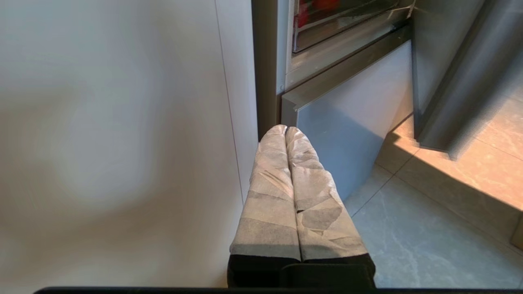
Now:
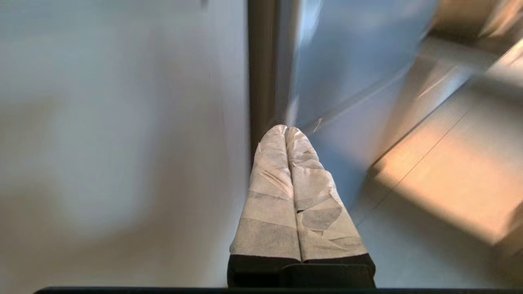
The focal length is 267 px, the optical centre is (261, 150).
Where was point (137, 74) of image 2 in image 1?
[132, 31]
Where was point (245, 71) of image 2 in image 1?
[252, 29]
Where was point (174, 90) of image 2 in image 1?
[175, 50]
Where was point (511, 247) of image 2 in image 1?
out of view
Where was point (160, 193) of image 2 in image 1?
[168, 163]
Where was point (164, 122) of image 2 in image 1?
[167, 86]
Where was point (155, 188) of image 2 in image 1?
[163, 157]
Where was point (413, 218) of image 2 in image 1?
[430, 187]
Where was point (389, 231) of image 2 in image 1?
[405, 201]
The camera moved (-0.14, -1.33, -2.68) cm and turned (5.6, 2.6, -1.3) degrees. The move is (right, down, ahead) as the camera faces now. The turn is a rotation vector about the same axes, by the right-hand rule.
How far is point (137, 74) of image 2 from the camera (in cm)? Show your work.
Same point in image 1: (132, 31)
Lens distortion: small
Without the rotation = (132, 31) rotated by (-5.6, -2.6, 1.3) degrees = (124, 56)
Shift in y = 56 - 74 = -18 px
Pixels from centre = 56 - 150 = -94 px
Depth = (focal length * move down - pixels from centre * move ahead) / shift = (267 * (-1.33) - (-94) * (-2.68)) / (-18) = (-355.11 - 251.92) / (-18) = -607.03 / (-18) = 33.7 cm
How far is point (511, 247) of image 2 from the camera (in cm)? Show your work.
Same point in image 1: out of view, so can't triangulate
Depth by eye: about 109.4 cm
